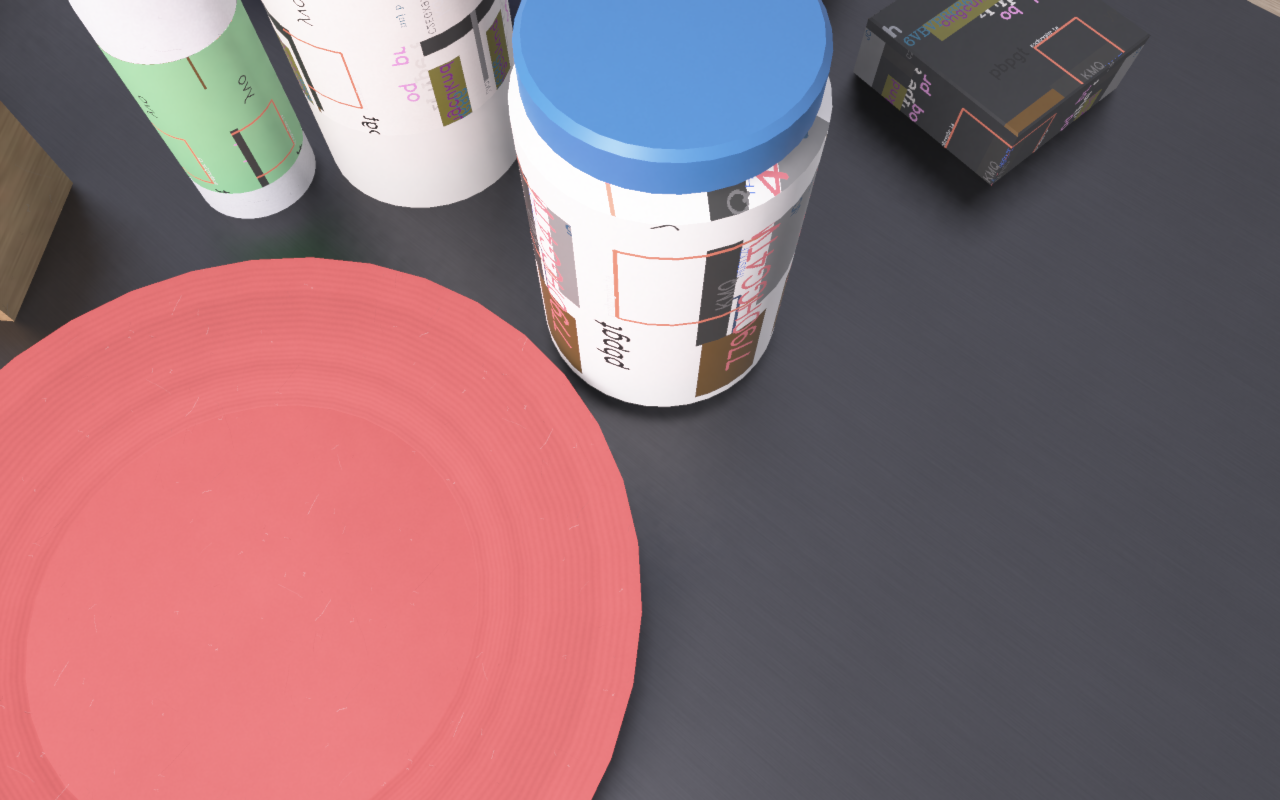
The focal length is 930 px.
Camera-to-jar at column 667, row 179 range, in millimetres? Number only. 204
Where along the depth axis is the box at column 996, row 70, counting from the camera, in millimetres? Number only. 337
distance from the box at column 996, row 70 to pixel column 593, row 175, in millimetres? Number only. 201
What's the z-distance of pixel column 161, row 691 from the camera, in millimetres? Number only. 270
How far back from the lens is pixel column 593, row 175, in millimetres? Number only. 210
